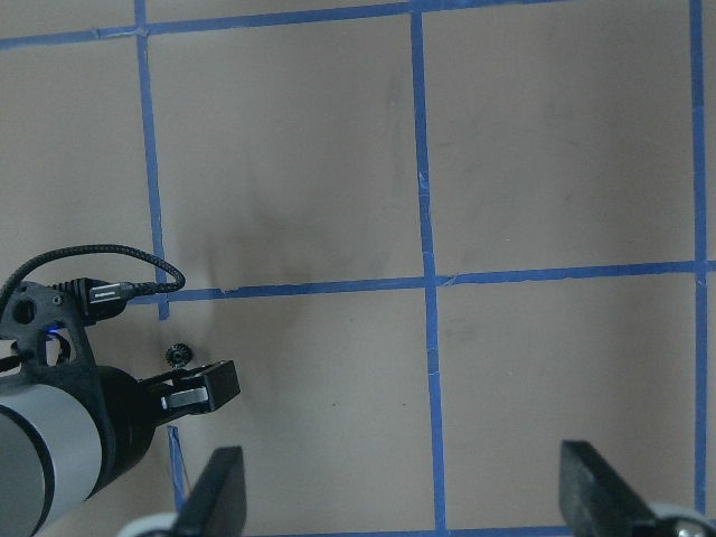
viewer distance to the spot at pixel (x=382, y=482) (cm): 48.6
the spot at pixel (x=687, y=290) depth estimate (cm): 45.8
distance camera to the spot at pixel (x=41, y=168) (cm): 47.5
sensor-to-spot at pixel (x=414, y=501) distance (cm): 48.7
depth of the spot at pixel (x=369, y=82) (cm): 45.4
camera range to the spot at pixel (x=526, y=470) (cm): 47.9
